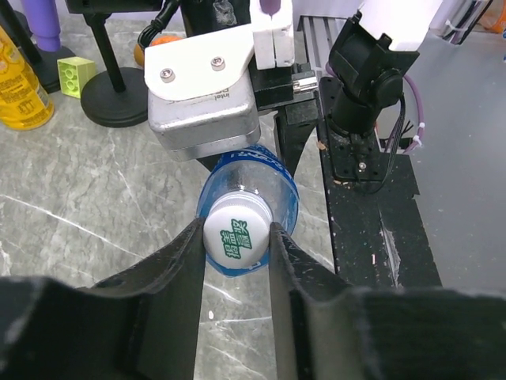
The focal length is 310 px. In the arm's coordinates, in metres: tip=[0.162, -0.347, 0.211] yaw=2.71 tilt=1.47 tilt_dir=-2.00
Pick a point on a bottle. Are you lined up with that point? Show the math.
Bottle: pixel (250, 193)
Going straight down, the gripper lands at: (239, 228)
Gap right in the image: about 0.004 m
Gap up in the image: about 0.012 m
Image right, in the arm's axes = (cos(yaw), sin(yaw)) = (cos(2.71), sin(2.71)) = (-0.908, 0.418)
Image up, in the arm's axes = (-sin(yaw), cos(yaw)) = (-0.418, -0.908)
Move = gap right * image right + gap up * image up = 0.004 * (-0.908, 0.418) + 0.012 * (-0.418, -0.908) = (-0.009, -0.009) m
Goal = tip + move = (0.162, -0.347) + (-0.009, -0.009) = (0.153, -0.356) m
Length of the move = sqrt((-0.009)^2 + (-0.009)^2) = 0.013 m
Lined up (within 0.02 m)? 0.013 < 0.02, so yes
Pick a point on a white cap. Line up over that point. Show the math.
White cap: pixel (239, 218)
Going straight down, the gripper lands at: (239, 228)
Gap right in the image: about 0.000 m
Gap up in the image: about -0.005 m (as if seen from straight overhead; perspective puts the point's pixel above the landing spot)
Image right, in the arm's axes = (cos(yaw), sin(yaw)) = (cos(2.71), sin(2.71)) = (-0.908, 0.418)
Image up, in the arm's axes = (-sin(yaw), cos(yaw)) = (-0.418, -0.908)
Move = gap right * image right + gap up * image up = 0.000 * (-0.908, 0.418) + (-0.005) * (-0.418, -0.908) = (0.002, 0.005) m
Goal = tip + move = (0.162, -0.347) + (0.002, 0.005) = (0.164, -0.342) m
Length of the move = sqrt(0.002^2 + 0.005^2) = 0.005 m
Lined up before moving (within 0.02 m)? 0.005 < 0.02, so yes
